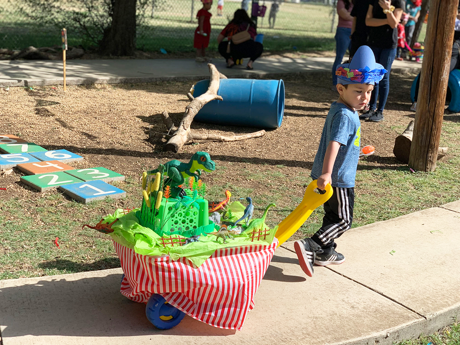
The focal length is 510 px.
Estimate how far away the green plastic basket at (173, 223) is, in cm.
270.1
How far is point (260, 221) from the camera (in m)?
2.729
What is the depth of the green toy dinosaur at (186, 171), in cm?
276.4
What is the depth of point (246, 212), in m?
2.838
